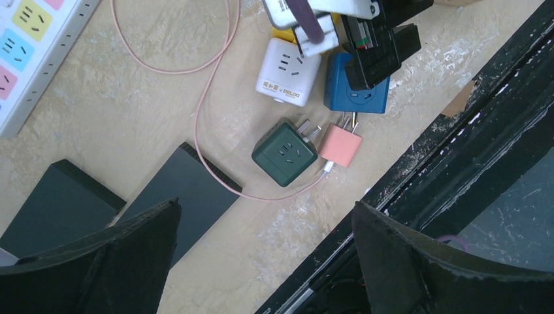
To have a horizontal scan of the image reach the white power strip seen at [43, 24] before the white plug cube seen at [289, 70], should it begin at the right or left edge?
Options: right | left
left
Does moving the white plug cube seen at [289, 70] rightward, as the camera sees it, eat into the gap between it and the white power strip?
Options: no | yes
no
